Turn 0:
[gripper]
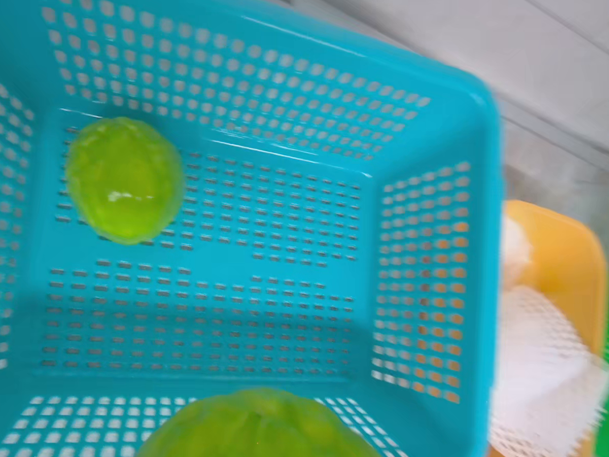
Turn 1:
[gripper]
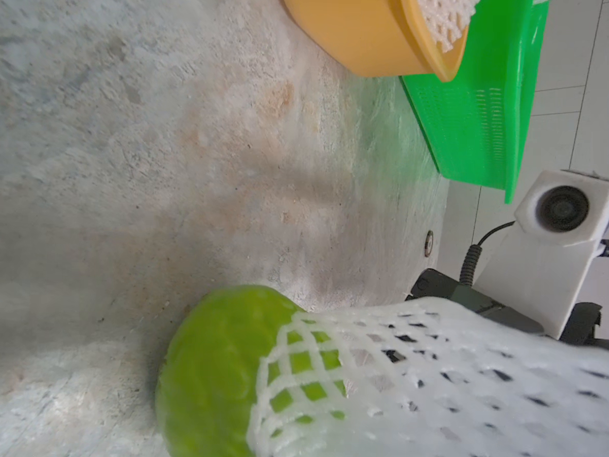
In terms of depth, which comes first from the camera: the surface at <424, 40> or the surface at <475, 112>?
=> surface at <424, 40>
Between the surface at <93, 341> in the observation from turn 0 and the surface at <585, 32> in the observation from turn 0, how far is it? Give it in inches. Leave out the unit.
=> 20.0
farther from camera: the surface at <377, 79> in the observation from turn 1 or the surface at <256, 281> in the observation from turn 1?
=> surface at <377, 79> in the observation from turn 1
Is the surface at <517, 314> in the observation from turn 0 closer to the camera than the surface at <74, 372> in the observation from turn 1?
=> no
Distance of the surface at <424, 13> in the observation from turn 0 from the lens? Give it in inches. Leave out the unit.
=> 15.1
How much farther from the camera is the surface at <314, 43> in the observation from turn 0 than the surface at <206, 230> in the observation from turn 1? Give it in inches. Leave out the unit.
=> 2.5
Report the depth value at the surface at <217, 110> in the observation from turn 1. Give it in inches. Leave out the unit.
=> 5.9
